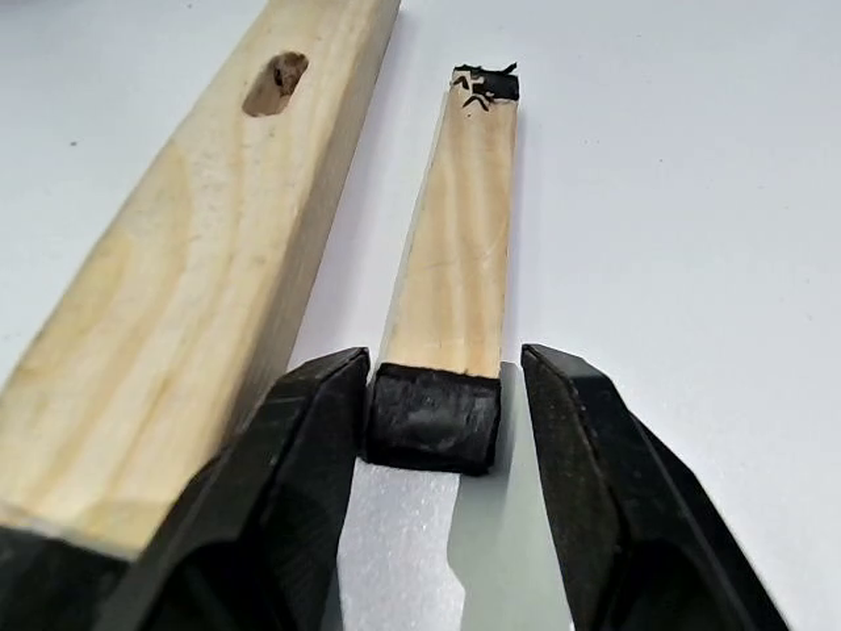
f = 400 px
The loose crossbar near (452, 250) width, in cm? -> 2.8 centimetres
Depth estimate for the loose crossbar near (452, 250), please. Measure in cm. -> 10.6 centimetres
